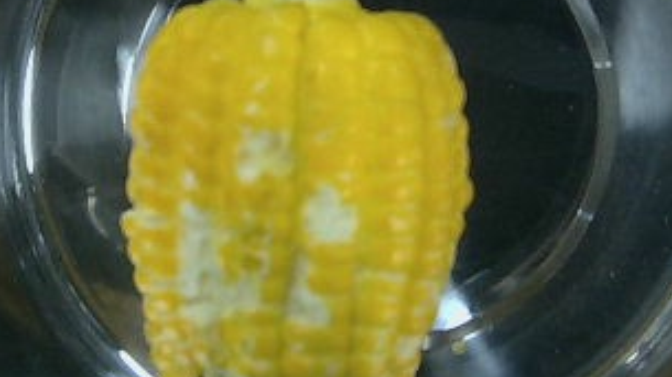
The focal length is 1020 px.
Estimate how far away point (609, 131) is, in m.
0.290
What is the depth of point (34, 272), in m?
0.279
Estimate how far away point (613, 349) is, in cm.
28.5
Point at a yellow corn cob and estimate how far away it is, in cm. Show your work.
Location: (298, 126)
Opposite edges: (138, 280), (434, 300)
Size in pixels = sqrt((434 - 138)^2 + (300 - 280)^2) = 297 px
Real size: about 4.1 cm
Depth = focal length * real size / size in pixels = 1020 * 4.1 / 297 = 14.1 cm
